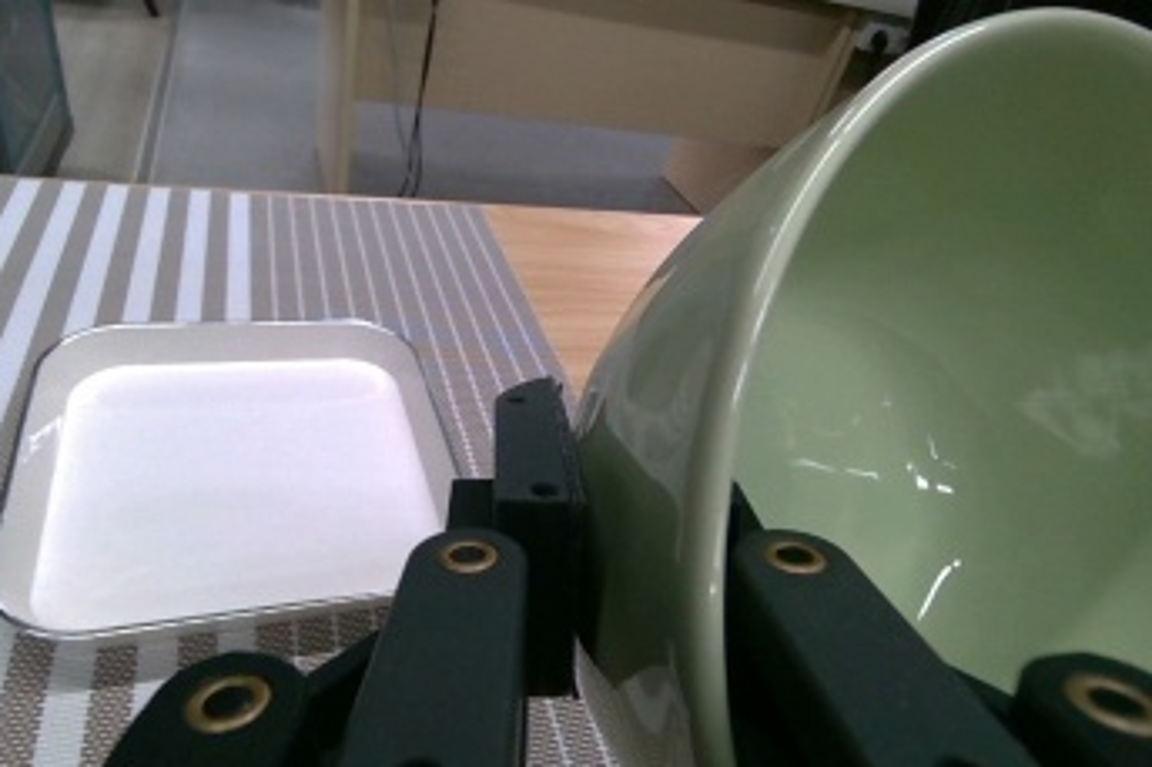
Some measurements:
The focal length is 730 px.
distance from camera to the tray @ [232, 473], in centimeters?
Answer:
27.9cm.
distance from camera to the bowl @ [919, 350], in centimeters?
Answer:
12.4cm.
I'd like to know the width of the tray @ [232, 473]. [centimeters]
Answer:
15.1cm.
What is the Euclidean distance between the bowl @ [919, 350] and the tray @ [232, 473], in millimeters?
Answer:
240mm.
